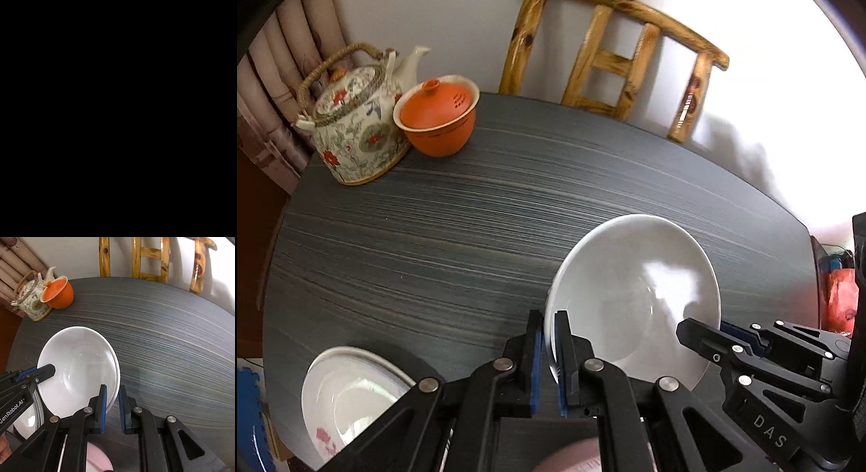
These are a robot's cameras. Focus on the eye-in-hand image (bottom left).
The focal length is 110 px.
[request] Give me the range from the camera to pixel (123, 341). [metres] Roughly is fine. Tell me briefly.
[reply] Pixel (123, 341) sits 0.21 m from the camera.
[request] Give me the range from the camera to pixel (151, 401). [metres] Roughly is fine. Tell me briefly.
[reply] Pixel (151, 401) sits 0.18 m from the camera.
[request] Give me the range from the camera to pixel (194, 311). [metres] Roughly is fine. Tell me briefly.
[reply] Pixel (194, 311) sits 0.20 m from the camera.
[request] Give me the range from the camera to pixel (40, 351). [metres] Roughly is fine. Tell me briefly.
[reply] Pixel (40, 351) sits 0.25 m from the camera.
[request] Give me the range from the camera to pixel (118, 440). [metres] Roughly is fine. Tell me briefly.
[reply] Pixel (118, 440) sits 0.17 m from the camera.
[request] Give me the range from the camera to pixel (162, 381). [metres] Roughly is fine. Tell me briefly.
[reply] Pixel (162, 381) sits 0.18 m from the camera.
